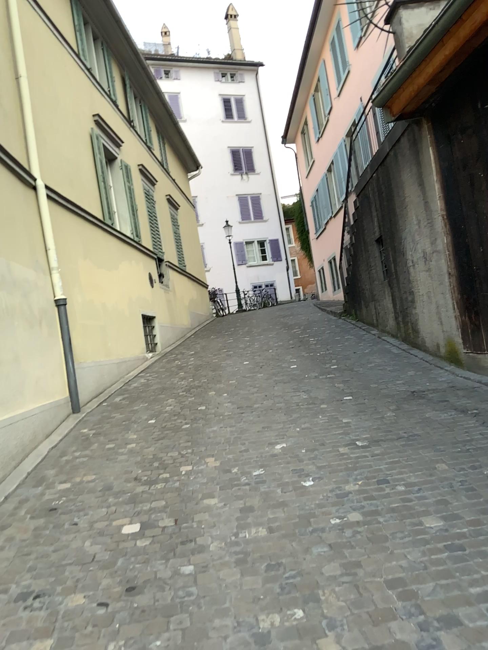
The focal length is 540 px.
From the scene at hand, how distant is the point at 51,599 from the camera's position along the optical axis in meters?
2.58

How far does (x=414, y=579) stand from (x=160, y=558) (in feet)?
4.19

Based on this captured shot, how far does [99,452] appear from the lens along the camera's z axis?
4.80m

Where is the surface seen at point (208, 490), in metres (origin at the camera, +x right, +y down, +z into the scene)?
(-0.25, 1.14, 3.69)

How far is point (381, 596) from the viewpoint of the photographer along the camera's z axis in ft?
7.48

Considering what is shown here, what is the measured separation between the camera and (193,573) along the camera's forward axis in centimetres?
265

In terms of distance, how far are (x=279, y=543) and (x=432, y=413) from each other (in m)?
2.55

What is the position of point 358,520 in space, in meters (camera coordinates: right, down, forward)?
(0.62, 1.09, 2.99)

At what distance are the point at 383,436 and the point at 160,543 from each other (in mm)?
2134

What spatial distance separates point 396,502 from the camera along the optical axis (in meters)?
3.15

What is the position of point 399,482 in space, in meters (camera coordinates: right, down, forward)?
(0.98, 1.01, 3.44)

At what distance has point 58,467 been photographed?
4.51 m

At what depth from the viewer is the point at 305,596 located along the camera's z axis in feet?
7.71

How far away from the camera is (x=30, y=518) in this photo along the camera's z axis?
141 inches

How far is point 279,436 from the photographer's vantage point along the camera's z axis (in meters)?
4.72
